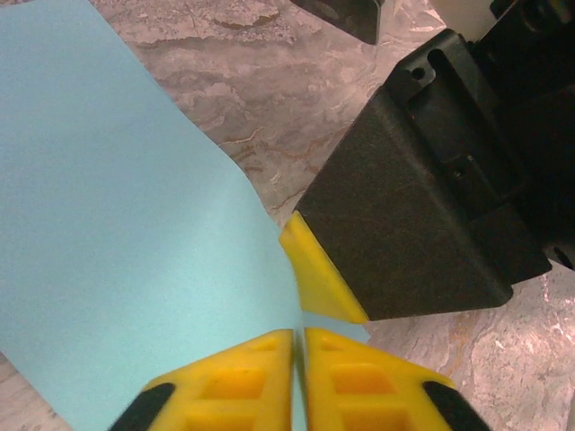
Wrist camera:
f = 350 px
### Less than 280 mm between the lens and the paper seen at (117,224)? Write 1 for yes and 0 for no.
1

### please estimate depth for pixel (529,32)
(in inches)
2.6 in from the camera.

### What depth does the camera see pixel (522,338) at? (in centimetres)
The camera is 19.6 cm from pixel (522,338).

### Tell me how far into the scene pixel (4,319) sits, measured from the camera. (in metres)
The camera is 0.109 m from pixel (4,319).

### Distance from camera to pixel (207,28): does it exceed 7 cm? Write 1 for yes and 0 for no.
1

